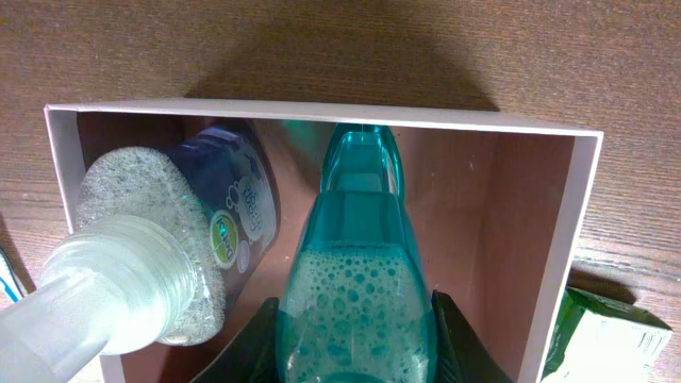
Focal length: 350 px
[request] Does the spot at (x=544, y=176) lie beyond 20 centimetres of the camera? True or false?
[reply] false
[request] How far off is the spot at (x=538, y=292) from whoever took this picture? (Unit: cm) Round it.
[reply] 13 centimetres
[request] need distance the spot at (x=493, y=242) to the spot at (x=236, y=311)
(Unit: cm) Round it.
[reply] 18 centimetres
